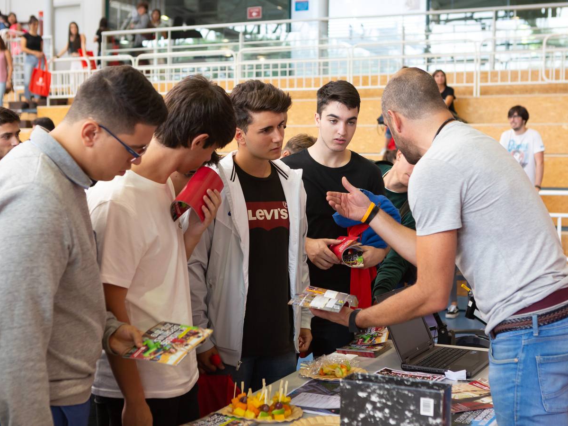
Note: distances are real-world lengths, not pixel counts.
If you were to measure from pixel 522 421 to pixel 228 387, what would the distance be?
94cm

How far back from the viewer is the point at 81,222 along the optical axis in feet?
4.76

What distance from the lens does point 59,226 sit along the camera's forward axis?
53.7 inches

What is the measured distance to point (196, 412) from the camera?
2.05m

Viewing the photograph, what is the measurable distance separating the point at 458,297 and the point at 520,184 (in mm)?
5668

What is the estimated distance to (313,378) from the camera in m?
2.31

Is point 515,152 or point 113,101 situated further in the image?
point 515,152

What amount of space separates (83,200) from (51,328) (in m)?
0.31

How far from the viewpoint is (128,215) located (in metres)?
1.77

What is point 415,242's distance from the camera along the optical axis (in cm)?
230

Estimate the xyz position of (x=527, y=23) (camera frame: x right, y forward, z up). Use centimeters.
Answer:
(426, 1160, 332)

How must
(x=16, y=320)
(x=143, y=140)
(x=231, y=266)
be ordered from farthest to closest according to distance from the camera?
(x=231, y=266), (x=143, y=140), (x=16, y=320)

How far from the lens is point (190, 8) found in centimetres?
1439

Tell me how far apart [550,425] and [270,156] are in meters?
1.34

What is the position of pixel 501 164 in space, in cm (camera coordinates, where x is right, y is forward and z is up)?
(62, 189, 14)

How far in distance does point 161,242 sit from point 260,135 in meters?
0.82

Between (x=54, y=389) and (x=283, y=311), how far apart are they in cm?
124

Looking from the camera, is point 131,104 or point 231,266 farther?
point 231,266

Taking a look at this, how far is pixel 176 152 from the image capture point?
1926mm

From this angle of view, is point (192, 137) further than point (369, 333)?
No

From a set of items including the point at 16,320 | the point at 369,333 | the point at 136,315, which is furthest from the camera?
the point at 369,333

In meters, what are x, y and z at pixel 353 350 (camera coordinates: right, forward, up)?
(0.28, 2.69, -0.57)

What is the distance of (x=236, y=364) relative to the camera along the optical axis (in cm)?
243
